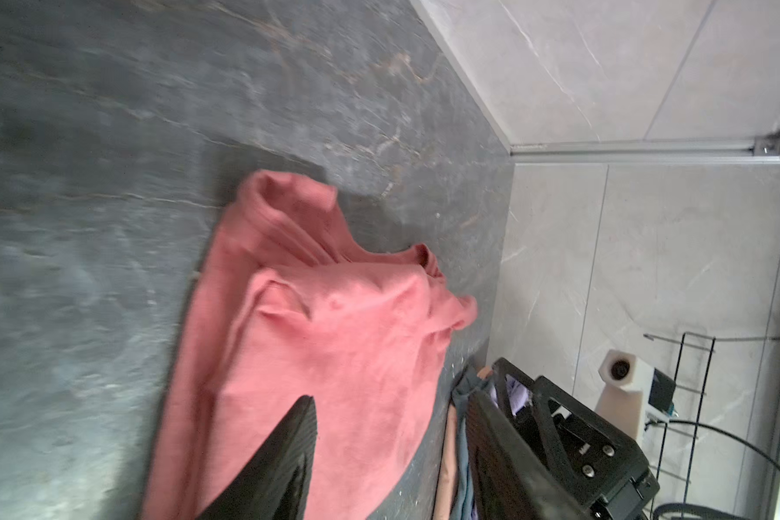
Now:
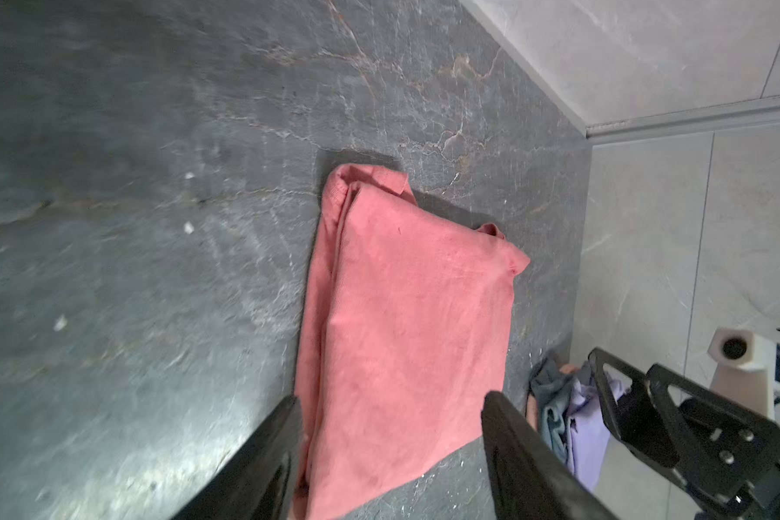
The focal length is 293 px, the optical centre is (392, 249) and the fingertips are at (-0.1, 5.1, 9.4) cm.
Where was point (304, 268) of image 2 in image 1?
[175, 307]
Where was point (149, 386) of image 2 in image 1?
out of view
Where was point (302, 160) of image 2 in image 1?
[175, 155]
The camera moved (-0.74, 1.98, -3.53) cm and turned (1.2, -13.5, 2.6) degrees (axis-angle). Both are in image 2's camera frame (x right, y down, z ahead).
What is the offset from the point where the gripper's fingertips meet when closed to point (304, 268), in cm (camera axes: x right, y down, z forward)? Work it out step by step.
Match in image 1: (175, 307)
Lens distortion: small
Without the rotation = (175, 307) rotated by (-1.2, 13.5, -2.6) degrees = (269, 313)
Shift in y = 313 − 268 = 45 px
Pixels from centre = 313 − 249 = 64 px
Depth = (focal length × move down − pixels from centre × move ahead) ÷ shift = (293 × 1.98 − 64 × (-3.53)) ÷ 45 = (580.14 − (-225.92)) ÷ 45 = 806.06 ÷ 45 = 17.9 cm
Right of the camera = (x − centre x) × depth ÷ focal length = (304 − 392) × 17.9 ÷ 293 = -5.4 cm
Down from the camera = (y − centre y) × depth ÷ focal length = (268 − 249) × 17.9 ÷ 293 = 1.2 cm
From the fingertips = (right, down, depth) − fingertips = (-5.4, 1.2, 17.9) − (-0.1, 5.1, 9.4) = (-5.3, -3.9, 8.5) cm
If I closed now, would that point be between the fingertips? no
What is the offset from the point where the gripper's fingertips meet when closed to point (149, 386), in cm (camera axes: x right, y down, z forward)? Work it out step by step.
Match in image 1: out of view, so can't triangulate
Depth ≈ 14.0 cm
Right of the camera ≈ -11.7 cm
Down from the camera ≈ 6.1 cm
From the fingertips = (right, down, depth) − fingertips = (-11.7, 6.1, 14.0) − (-0.1, 5.1, 9.4) = (-11.6, 1.0, 4.6) cm
If I closed now, would that point be between the fingertips? no
